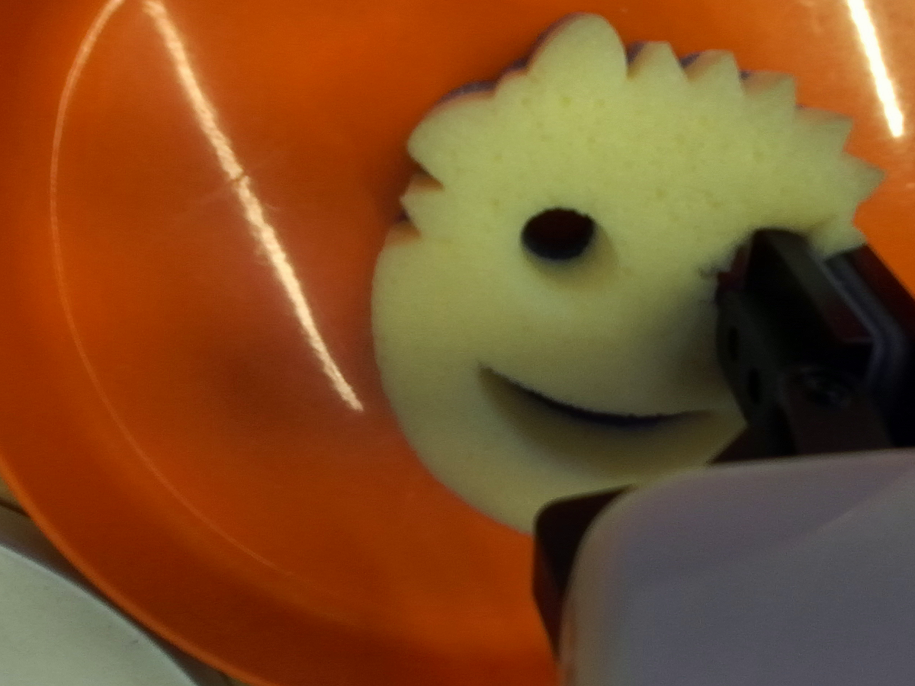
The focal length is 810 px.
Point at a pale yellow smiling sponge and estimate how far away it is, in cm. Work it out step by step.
Location: (547, 358)
Edge pixels: (444, 483), (724, 52)
Span in the image = sqrt((724 - 444)^2 + (483 - 52)^2) = 514 px
Real span: about 10.3 cm
Distance = focal length * real span / span in the image = 810 * 10.3 / 514 = 16.2 cm
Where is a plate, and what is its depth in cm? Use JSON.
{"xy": [216, 21], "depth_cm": 17.3}
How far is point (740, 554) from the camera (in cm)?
7.0
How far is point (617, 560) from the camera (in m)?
0.07
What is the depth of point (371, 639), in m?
0.23
